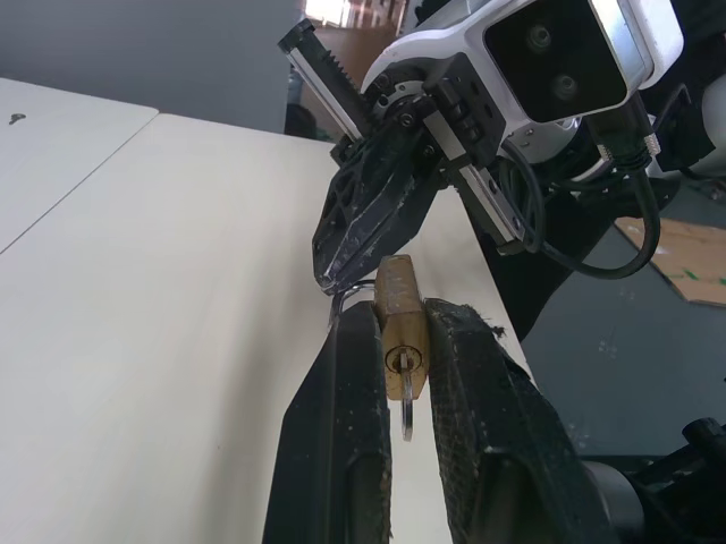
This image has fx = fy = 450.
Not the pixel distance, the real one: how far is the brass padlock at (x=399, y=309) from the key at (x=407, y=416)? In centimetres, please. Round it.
2 centimetres.

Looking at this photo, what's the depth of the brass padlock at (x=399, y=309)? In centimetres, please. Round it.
9 centimetres.

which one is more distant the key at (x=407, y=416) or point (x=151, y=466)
Point (x=151, y=466).

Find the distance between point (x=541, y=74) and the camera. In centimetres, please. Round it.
14 centimetres.

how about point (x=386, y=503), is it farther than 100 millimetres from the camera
Nope.

